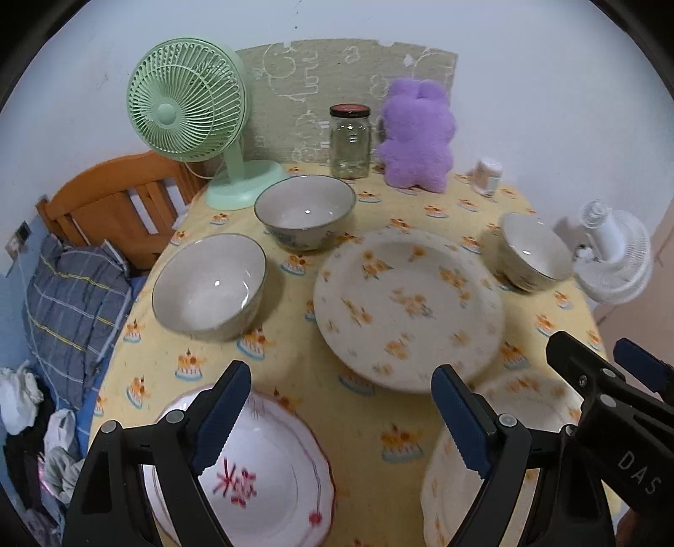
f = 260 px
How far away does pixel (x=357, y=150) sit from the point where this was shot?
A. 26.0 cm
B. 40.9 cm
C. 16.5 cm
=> B. 40.9 cm
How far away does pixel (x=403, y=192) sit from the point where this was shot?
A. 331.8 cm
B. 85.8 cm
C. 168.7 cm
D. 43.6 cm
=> D. 43.6 cm
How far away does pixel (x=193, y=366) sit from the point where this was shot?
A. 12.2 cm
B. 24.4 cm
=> B. 24.4 cm
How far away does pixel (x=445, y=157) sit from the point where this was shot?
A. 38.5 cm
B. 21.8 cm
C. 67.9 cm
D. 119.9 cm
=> A. 38.5 cm
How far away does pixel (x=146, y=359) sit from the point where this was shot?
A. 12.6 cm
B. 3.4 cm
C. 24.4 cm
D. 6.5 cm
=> C. 24.4 cm
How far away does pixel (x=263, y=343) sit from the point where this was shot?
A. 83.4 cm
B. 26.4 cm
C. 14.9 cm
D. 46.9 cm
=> B. 26.4 cm
